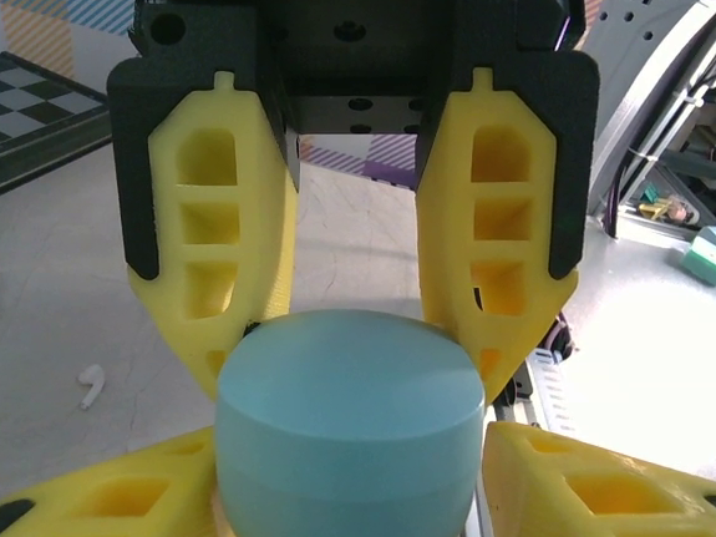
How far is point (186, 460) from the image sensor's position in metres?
0.074

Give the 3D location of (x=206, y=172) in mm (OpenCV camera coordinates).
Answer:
(-29, -18, 92)

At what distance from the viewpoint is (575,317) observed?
1.877 ft

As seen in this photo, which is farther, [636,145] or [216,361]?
[636,145]

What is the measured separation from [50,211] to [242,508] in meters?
0.516

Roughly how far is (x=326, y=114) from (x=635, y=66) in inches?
11.74

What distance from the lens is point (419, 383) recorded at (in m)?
0.072

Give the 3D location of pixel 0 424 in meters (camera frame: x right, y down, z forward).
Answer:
(-0.236, 0.103, 0.322)

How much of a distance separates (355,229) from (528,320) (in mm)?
504

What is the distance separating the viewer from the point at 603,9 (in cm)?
33.5

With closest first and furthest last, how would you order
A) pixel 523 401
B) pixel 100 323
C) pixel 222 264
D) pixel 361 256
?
pixel 222 264, pixel 100 323, pixel 523 401, pixel 361 256

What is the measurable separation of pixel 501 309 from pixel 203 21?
0.250 feet

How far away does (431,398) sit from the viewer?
0.068 m

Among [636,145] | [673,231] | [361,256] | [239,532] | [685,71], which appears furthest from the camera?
[673,231]

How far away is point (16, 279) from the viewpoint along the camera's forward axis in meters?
0.412

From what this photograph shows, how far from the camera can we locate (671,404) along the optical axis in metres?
0.502

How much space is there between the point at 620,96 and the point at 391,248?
0.971 ft

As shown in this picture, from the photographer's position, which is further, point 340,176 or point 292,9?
point 340,176

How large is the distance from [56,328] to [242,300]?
1.214 ft

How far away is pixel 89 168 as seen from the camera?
21.56 inches

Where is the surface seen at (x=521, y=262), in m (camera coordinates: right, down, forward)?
(0.030, -0.001, 0.089)

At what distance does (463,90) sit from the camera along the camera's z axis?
0.084m

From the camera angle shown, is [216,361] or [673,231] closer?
[216,361]
